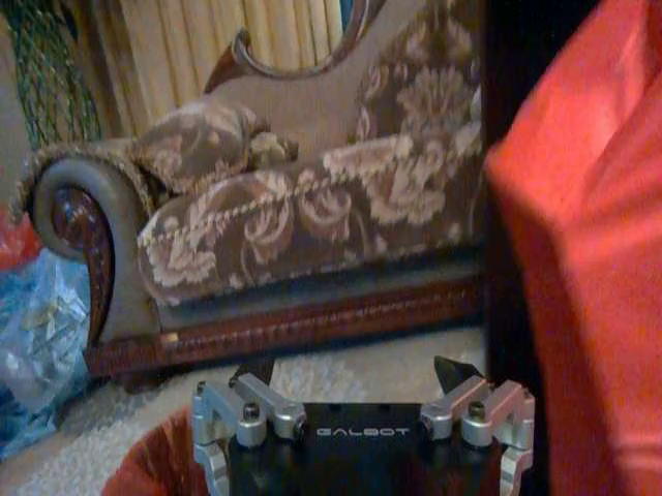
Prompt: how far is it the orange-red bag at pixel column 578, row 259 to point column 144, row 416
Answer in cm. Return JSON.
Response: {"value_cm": 117.0}

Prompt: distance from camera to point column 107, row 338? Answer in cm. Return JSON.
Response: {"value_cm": 106.1}

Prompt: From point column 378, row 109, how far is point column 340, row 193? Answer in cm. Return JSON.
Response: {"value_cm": 66.9}

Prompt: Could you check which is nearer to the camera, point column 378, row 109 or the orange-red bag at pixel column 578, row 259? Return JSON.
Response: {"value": "orange-red bag at pixel column 578, row 259"}

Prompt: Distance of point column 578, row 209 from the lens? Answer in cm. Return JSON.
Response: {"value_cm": 18.4}

